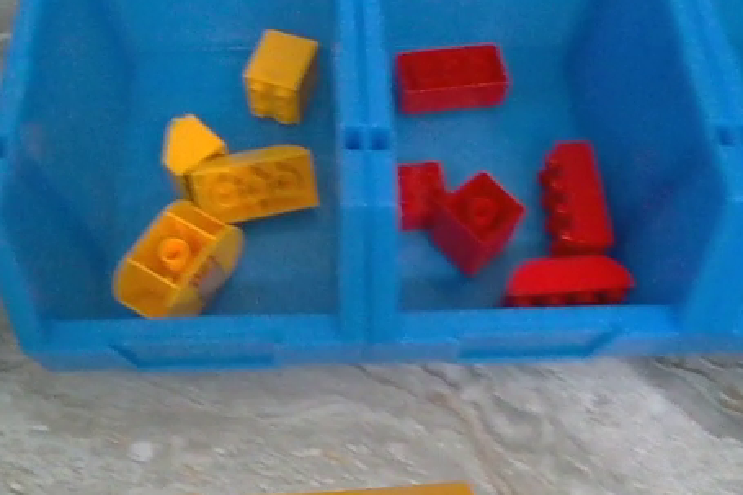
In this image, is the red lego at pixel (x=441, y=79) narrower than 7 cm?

yes

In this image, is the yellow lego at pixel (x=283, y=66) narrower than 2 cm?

no

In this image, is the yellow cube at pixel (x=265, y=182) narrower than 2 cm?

no

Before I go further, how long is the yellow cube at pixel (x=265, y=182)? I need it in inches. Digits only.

2.6

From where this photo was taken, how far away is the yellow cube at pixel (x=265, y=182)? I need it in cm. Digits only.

34.5

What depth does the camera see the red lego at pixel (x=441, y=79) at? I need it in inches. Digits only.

15.1

